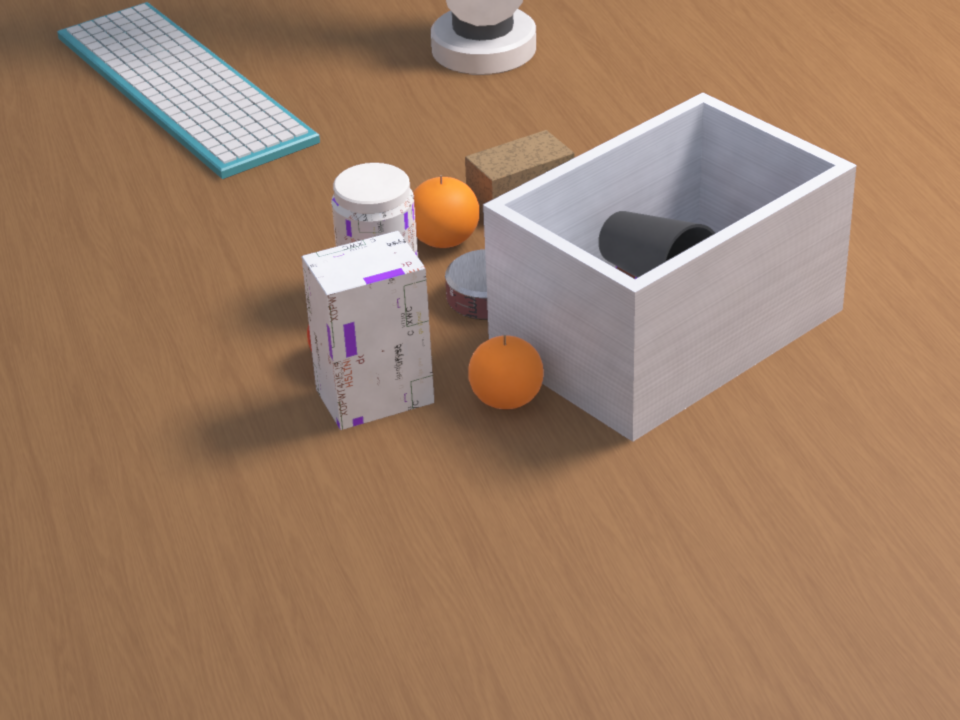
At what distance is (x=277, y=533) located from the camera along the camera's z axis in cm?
171.0

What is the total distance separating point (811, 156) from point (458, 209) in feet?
1.239

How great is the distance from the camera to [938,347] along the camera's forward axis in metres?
1.892

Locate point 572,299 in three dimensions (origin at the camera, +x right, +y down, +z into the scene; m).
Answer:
(0.085, -0.055, 1.769)

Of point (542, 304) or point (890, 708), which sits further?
point (542, 304)

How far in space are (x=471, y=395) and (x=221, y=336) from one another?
0.275 m

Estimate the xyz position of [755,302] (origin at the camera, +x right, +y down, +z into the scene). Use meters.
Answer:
(0.262, -0.055, 1.832)

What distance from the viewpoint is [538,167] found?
2.079 meters

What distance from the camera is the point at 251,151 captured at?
2211 millimetres

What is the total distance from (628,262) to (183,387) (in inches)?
17.71

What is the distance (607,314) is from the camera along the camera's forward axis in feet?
5.701

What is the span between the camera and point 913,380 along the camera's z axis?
1852 millimetres

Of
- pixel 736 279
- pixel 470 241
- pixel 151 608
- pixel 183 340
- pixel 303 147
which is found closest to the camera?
pixel 151 608

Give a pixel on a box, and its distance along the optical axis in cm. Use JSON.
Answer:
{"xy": [369, 329], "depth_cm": 176.9}

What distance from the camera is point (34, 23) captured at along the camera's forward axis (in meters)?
2.518

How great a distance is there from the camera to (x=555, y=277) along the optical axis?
1.775 meters

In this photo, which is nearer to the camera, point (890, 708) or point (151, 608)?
point (890, 708)

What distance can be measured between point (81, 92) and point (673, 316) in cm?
95.1
